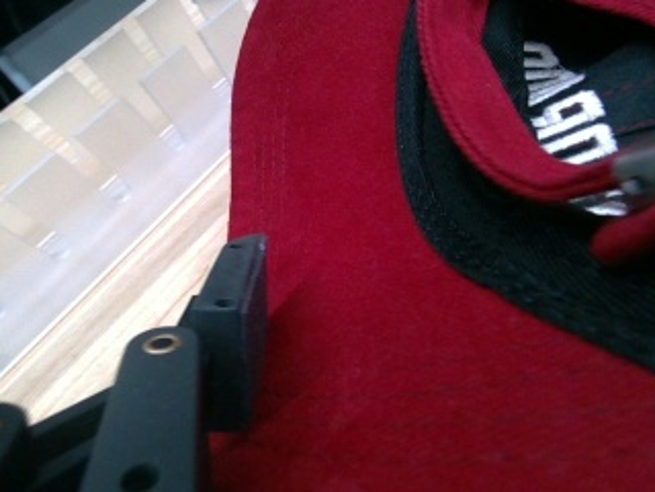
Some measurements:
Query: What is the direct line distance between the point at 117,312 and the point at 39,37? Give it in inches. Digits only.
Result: 63.4
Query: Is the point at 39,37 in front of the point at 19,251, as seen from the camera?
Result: nope
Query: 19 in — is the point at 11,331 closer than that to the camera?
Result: yep
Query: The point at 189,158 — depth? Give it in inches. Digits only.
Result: 9.2
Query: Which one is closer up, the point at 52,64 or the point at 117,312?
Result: point at 117,312
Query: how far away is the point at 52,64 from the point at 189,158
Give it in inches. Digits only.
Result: 62.4
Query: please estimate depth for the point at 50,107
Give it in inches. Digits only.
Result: 9.1
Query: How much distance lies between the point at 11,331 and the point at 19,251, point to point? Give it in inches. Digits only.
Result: 1.7
